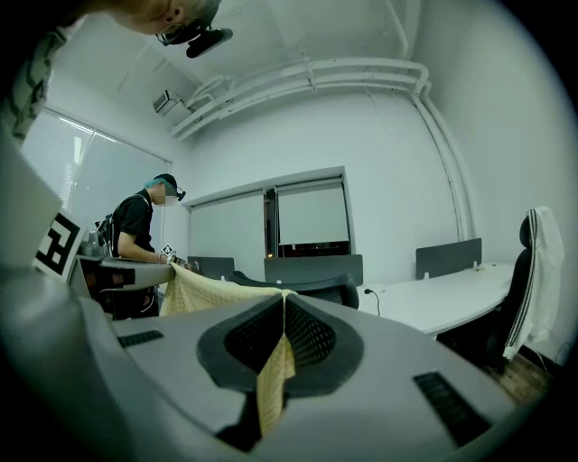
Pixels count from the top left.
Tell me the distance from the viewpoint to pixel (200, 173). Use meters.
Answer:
1.624 meters.
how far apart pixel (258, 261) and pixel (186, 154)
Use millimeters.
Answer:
1997 millimeters.
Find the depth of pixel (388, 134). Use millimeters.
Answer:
983 millimeters.
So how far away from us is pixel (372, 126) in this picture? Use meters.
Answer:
1.032 meters.
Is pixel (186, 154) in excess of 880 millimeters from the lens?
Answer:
Yes.
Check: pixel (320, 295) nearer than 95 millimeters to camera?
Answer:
No.
